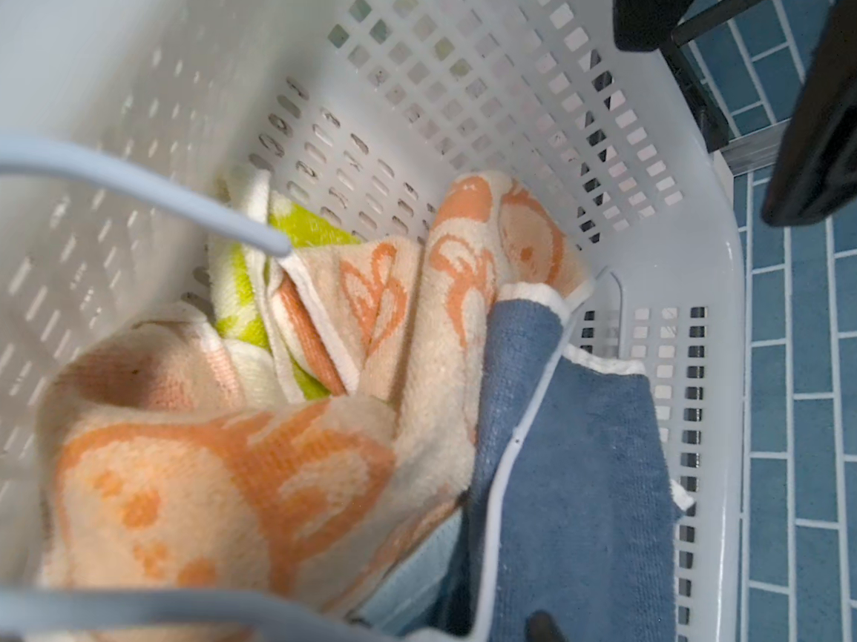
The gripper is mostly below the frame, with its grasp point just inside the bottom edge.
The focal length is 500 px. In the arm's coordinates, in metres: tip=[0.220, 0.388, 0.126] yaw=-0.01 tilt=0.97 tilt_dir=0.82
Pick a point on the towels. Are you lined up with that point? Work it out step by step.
Towels: at (218, 489)
Spot straight below the gripper: (360, 605)
Error right in the picture: about -0.035 m
Error up in the picture: about 0.025 m
Picture right, in the arm's axes = (cos(yaw), sin(yaw)) = (cos(-0.01), sin(-0.01)) = (1.000, -0.010)
Picture up, in the arm's axes = (-sin(yaw), cos(yaw)) = (0.010, 1.000)
Move = error right * picture right + error up * picture up = -0.035 * (1.000, -0.010) + 0.025 * (0.010, 1.000) = (-0.035, 0.025) m
Goal = tip + move = (0.220, 0.388) + (-0.035, 0.025) = (0.185, 0.413) m
Length of the move = sqrt((-0.035)^2 + 0.025^2) = 0.043 m
Lined up (within 0.02 m)? 0.043 >= 0.02, so no
